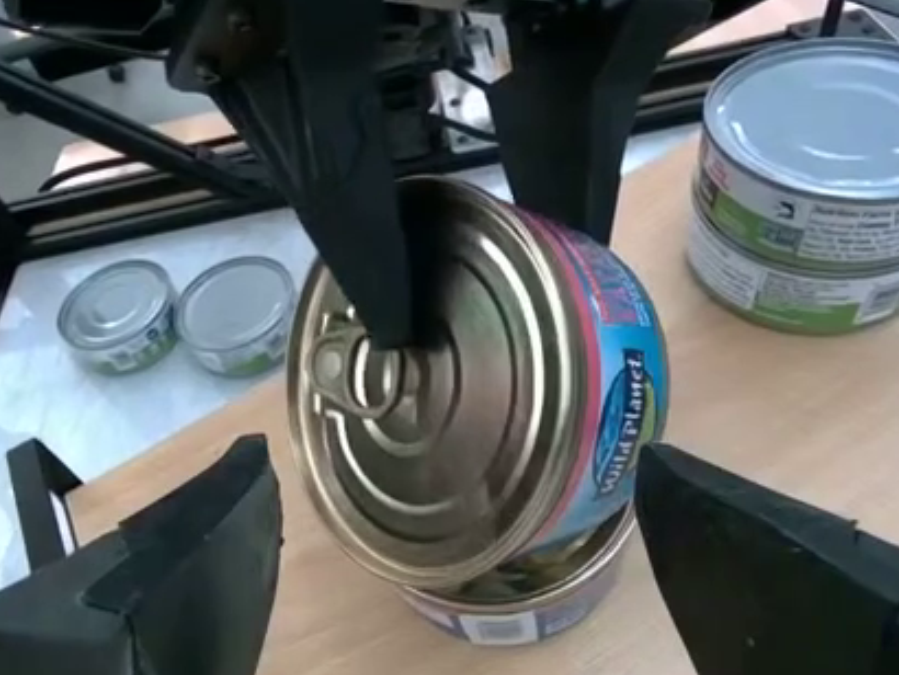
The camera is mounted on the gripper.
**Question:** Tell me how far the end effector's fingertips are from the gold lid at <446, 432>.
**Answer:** 37 mm

